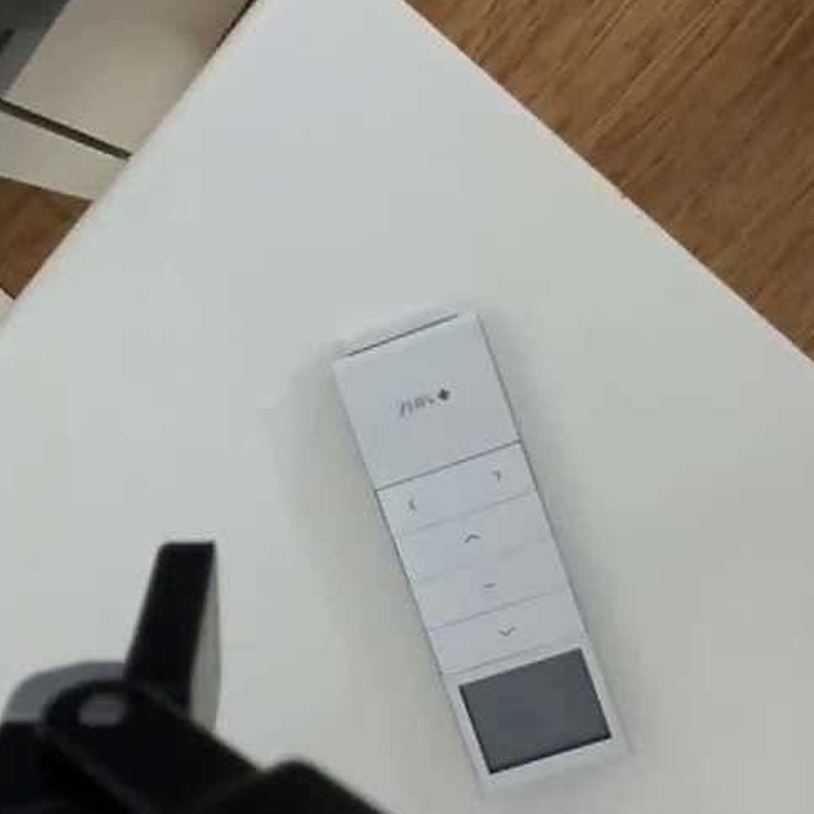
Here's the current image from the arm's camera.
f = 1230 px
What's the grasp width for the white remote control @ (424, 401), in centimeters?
4.1 centimeters.

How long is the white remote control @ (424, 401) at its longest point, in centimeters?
12.8 centimeters.

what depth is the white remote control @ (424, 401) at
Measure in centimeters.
33.0 centimeters.

